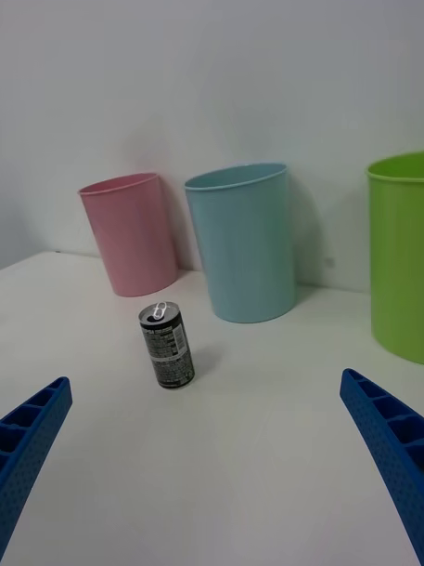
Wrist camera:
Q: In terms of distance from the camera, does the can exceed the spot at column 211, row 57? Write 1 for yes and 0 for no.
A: 0
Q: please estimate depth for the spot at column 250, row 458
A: 36.4 cm.
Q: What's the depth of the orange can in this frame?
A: Can't see any orange can.
